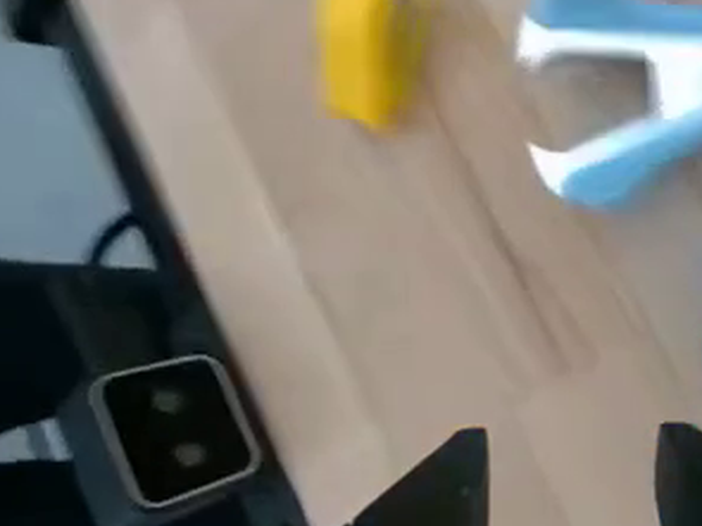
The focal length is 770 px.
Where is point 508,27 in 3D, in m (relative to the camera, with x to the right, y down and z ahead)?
(0.041, -0.061, 0.200)

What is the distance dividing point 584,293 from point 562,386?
0.084 ft

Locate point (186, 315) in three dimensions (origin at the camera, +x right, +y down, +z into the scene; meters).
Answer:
(-0.057, 0.019, 0.288)

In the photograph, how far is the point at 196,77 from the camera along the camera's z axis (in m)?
0.28

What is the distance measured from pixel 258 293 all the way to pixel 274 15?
0.289 feet

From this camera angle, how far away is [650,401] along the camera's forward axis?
17.9cm

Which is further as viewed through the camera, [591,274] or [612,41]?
[591,274]

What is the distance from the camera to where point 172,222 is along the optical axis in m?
0.29

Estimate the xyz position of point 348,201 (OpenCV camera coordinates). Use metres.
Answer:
(0.000, -0.018, 0.238)

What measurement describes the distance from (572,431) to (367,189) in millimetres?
93

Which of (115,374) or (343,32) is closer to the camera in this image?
(343,32)

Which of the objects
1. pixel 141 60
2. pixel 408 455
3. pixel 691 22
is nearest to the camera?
pixel 691 22

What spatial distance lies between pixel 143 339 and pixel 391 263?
9.3 cm

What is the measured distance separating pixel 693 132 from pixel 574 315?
2.28 inches

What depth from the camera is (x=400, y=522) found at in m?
0.07

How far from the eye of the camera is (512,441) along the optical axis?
20.6 cm

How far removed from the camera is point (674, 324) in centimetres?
17.4

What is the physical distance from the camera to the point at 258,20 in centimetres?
25.6

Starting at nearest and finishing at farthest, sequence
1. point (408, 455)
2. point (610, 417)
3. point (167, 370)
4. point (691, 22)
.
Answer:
point (691, 22) → point (610, 417) → point (408, 455) → point (167, 370)

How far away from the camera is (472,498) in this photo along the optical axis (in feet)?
0.26

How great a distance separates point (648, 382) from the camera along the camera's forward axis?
180mm

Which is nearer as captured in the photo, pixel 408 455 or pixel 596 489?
pixel 596 489

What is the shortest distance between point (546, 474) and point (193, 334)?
140 millimetres
